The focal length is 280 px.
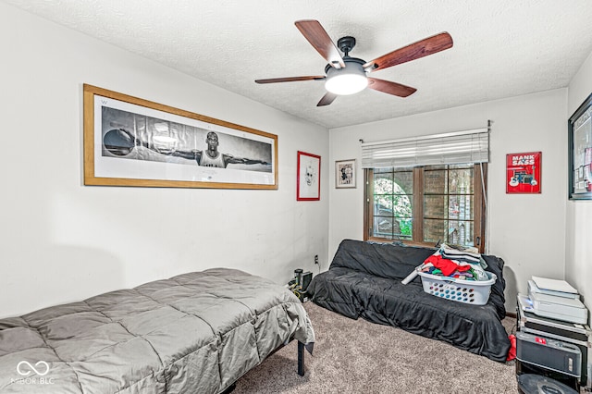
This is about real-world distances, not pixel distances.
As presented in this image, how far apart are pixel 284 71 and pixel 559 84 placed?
267 centimetres

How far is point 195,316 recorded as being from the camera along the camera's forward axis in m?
1.61

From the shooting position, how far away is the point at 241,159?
121 inches

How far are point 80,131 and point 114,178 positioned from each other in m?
0.37

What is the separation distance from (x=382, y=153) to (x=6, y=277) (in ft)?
12.9

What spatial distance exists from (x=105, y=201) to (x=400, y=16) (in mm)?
2325

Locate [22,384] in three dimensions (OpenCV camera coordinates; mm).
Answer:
(-976, 669, 1018)

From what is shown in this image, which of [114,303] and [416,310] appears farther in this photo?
[416,310]

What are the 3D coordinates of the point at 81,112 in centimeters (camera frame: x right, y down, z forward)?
(-146, -58, 195)

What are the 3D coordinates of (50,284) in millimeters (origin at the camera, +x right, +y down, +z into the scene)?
(-1565, 557, 1815)

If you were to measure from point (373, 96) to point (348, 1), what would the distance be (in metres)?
1.61

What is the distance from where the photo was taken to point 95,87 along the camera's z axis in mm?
2004

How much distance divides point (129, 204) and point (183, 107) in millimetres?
974

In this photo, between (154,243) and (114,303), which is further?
(154,243)

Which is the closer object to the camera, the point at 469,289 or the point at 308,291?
the point at 469,289

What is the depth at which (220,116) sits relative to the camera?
2900mm

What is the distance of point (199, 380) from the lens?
1.43 metres

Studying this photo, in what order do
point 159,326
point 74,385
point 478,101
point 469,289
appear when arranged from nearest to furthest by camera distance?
point 74,385
point 159,326
point 469,289
point 478,101

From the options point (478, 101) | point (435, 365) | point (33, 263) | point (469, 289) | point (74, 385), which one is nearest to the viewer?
point (74, 385)

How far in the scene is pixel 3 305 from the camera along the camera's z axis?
1.65 m

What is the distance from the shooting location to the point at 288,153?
3.76 metres

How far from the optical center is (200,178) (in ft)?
8.84

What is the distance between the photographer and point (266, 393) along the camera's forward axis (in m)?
1.94
